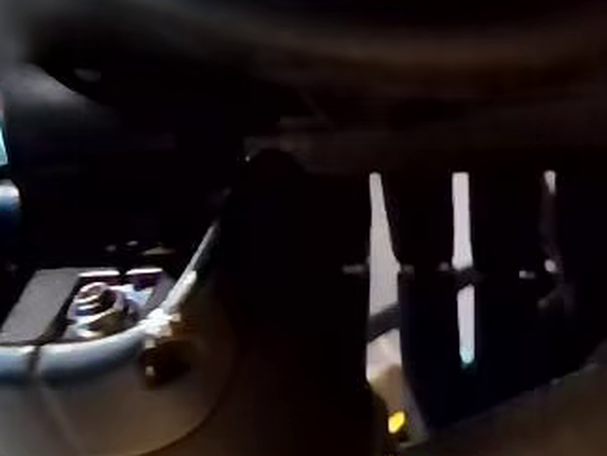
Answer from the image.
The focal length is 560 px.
The estimated depth of the point at (294, 2) from the camera is 8.2cm.
From where the picture was taken, the point at (154, 2) is about 4.5cm away.
The picture puts the point at (363, 71) at a depth of 8.6cm.
